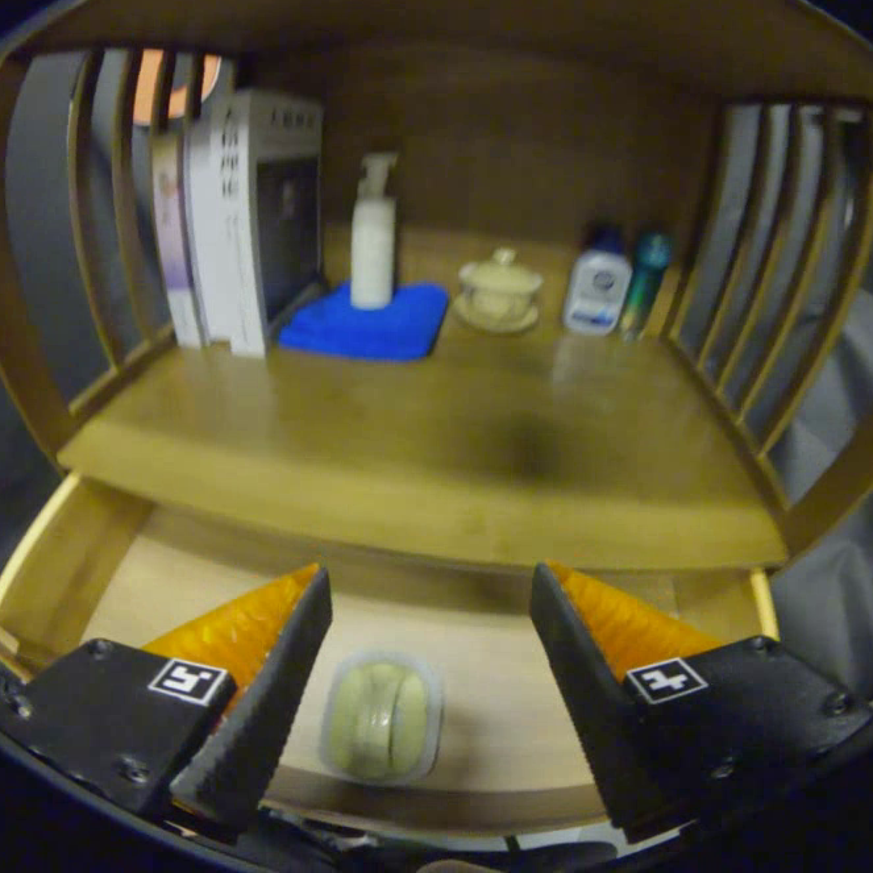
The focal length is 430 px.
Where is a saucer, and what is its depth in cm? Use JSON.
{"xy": [490, 325], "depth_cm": 41.0}
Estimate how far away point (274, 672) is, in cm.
7.6
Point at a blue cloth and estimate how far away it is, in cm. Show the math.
Location: (368, 324)
Endpoints: (287, 322), (441, 322)
Apparent size = 441 − 287 = 154 px
Real size ≈ 14.3 cm
Distance from the camera = focal length × real size / apparent size = 430 × 14.3 / 154 = 39.9 cm
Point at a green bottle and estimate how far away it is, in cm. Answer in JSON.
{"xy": [645, 270], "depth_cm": 39.7}
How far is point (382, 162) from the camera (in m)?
0.347
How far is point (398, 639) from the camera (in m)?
0.243
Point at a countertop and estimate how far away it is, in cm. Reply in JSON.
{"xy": [440, 440], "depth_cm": 27.7}
